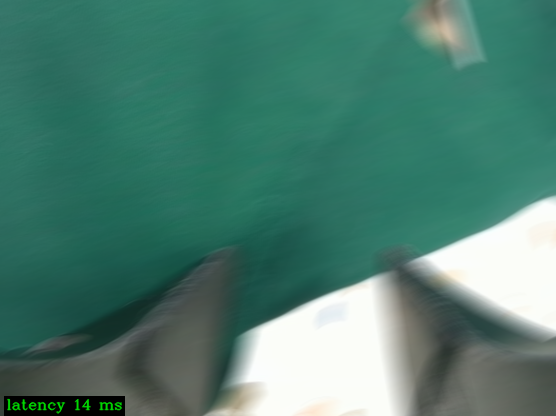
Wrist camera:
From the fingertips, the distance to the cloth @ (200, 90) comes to 7.5 cm.
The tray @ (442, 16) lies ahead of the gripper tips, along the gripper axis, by 16.5 cm.
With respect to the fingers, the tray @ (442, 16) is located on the right.
